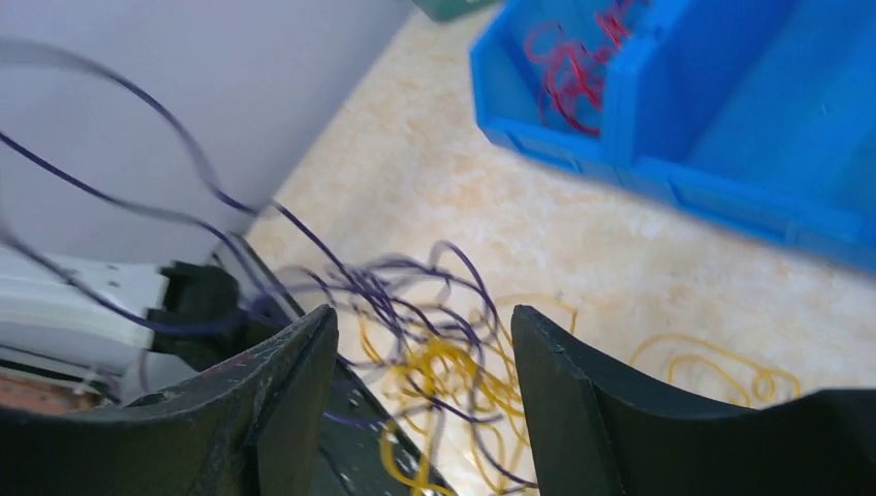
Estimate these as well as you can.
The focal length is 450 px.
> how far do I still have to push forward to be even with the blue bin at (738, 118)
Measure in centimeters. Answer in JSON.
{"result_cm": 21.2}
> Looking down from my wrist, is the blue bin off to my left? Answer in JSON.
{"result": false}
